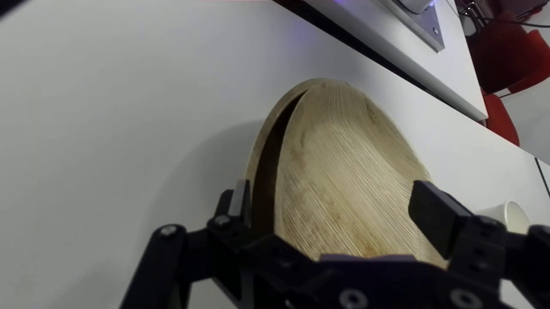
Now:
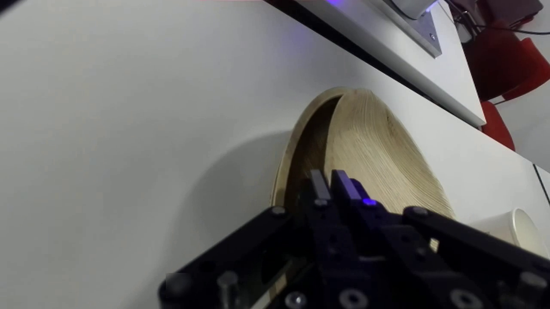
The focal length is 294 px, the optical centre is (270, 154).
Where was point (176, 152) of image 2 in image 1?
[185, 146]
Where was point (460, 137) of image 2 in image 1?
[460, 131]
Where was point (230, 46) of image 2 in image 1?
[235, 44]
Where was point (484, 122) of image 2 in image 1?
[485, 116]
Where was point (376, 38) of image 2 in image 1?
[378, 33]
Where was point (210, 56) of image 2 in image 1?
[216, 54]
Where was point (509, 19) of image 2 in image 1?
[517, 11]
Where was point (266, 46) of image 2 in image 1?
[270, 43]
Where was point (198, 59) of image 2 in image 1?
[205, 57]
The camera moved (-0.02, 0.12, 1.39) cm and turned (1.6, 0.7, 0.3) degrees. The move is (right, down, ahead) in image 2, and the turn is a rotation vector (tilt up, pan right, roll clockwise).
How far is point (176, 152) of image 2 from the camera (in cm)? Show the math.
Same point in image 1: (185, 146)
Lens distortion: small
With the camera's turn undone = (185, 146) rotated by (-1.6, -0.7, -0.3) degrees = (181, 155)
Parallax in x = 181 - 176 = 5 px, too small to triangulate
Depth ~ 20.4 cm
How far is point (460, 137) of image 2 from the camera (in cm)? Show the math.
Same point in image 1: (460, 131)
Lens distortion: small
With the camera's turn undone = (460, 131) rotated by (-1.6, -0.7, -0.3) degrees = (455, 138)
Parallax in x = 455 - 460 = -5 px, too small to triangulate
Depth ~ 53.5 cm
